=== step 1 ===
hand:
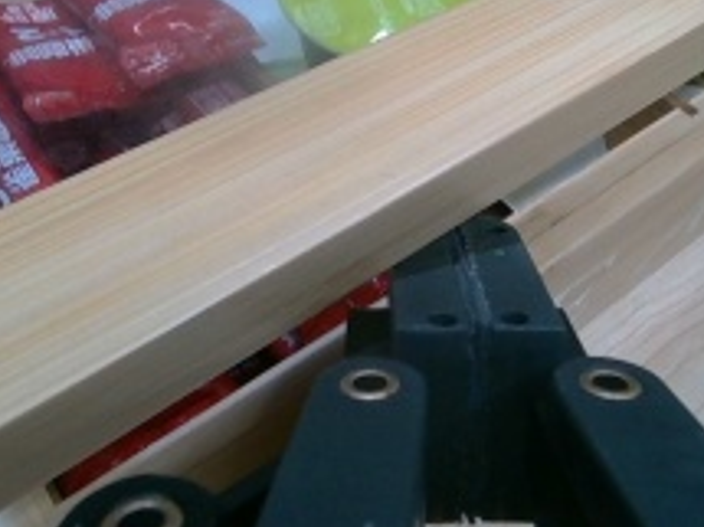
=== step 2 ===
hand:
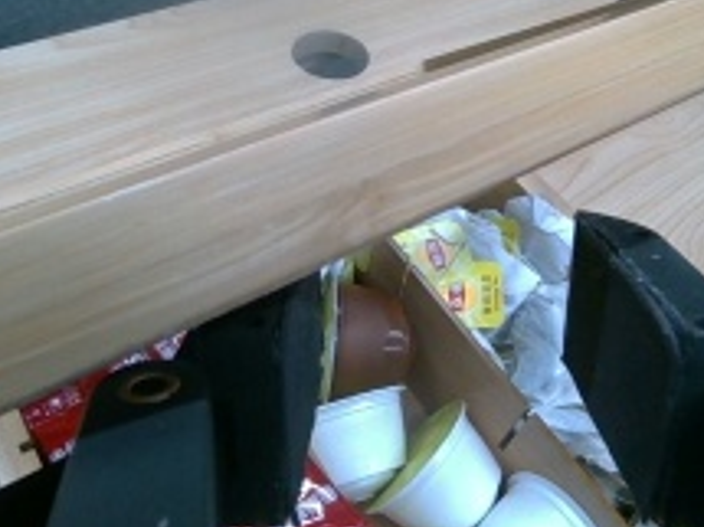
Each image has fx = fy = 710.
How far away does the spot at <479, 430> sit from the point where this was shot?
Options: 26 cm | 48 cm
26 cm
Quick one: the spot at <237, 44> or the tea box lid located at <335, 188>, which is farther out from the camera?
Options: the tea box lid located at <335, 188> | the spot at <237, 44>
the spot at <237, 44>
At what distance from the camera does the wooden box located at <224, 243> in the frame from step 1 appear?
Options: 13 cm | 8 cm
8 cm
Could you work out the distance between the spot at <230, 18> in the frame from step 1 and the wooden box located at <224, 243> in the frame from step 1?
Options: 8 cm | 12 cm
8 cm
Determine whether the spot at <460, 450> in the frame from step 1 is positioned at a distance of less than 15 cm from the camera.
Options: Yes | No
Yes
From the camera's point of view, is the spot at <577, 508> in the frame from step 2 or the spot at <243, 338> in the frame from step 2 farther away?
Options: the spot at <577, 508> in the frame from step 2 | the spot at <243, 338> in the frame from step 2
the spot at <577, 508> in the frame from step 2
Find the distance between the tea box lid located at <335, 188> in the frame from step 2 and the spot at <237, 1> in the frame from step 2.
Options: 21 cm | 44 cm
44 cm
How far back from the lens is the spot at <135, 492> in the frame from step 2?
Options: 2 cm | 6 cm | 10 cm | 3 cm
6 cm
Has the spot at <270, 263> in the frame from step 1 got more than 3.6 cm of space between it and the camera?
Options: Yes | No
Yes
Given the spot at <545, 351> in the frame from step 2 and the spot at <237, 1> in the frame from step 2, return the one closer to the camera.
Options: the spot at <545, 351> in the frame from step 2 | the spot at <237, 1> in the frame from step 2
the spot at <545, 351> in the frame from step 2
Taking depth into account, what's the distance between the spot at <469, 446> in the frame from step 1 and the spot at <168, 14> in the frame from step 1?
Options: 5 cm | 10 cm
10 cm
